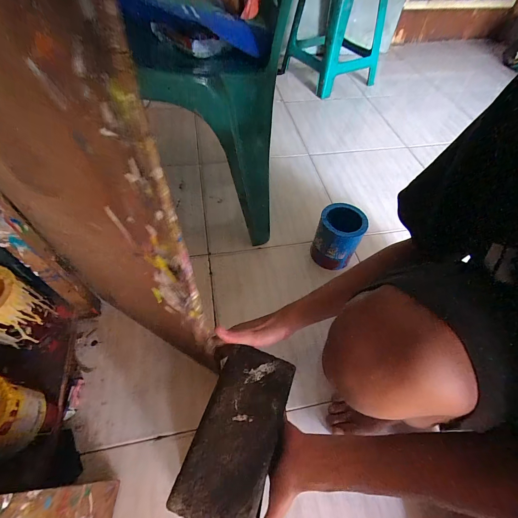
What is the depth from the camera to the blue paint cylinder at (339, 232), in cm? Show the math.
Opposite edges: (349, 204), (329, 269)
True size across the view ≈ 17.2 cm
Size in pixels = √((349 − 329)² + (269 − 204)²) = 68 px
Focal length ≈ 280 px
Depth = focal length × true size / size in pixels = 280 × 17.2 / 68 = 70.8 cm
